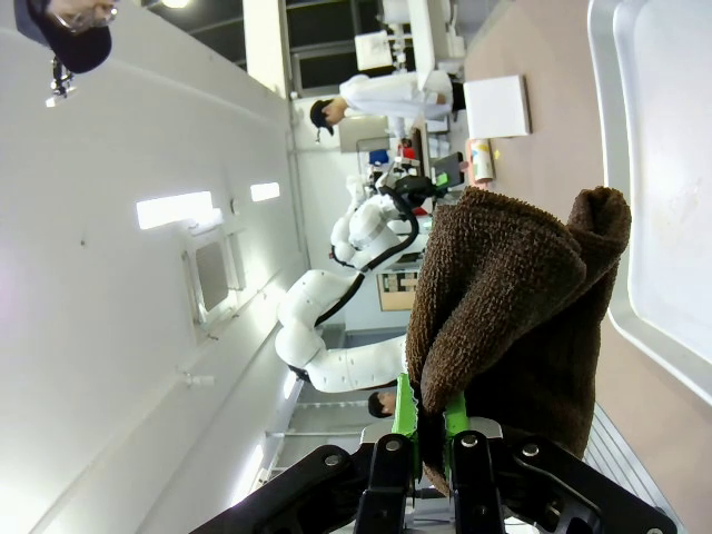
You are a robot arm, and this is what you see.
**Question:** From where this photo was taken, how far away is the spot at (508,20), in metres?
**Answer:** I'd estimate 0.582 metres.

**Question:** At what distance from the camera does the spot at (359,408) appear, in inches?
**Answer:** Estimated at 186.8 inches.

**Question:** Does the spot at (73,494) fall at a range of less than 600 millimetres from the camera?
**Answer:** no

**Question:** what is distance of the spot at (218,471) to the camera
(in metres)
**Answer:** About 2.899 metres.

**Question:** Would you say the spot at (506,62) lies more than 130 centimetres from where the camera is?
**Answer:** no

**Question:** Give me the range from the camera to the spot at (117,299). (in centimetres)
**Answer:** It's roughly 201.1 centimetres from the lens.

